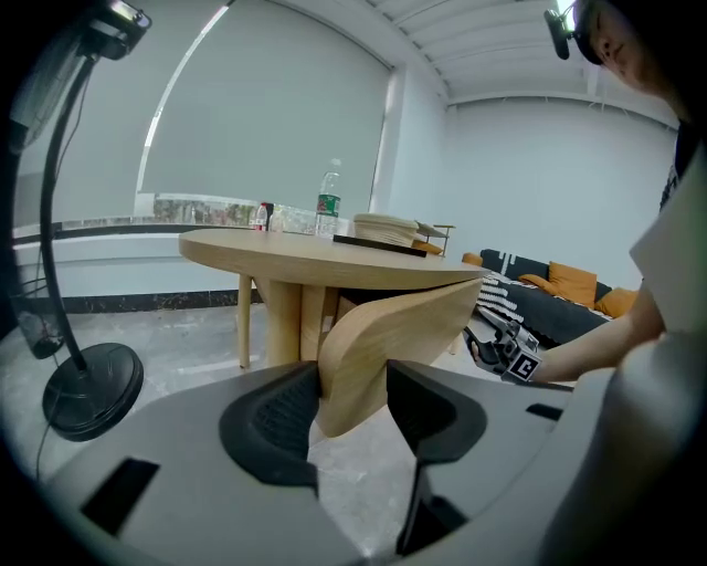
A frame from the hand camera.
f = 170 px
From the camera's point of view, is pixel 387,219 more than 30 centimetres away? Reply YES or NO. YES.
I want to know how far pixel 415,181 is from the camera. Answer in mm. 1636 millimetres.
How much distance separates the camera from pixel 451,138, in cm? 184.0 centimetres.
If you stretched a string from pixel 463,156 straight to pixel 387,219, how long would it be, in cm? 246.3 centimetres.
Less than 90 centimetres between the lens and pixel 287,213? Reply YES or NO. NO.
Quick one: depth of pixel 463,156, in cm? 178.0 centimetres.
